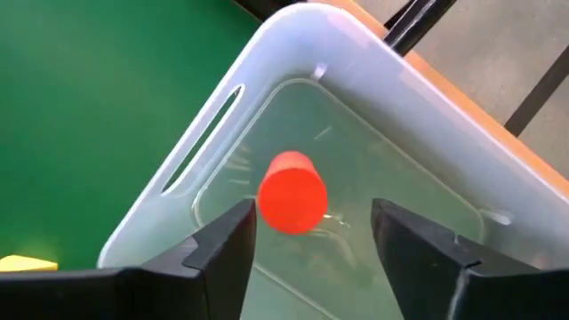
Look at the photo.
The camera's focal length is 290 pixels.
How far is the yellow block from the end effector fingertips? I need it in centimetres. 21 cm
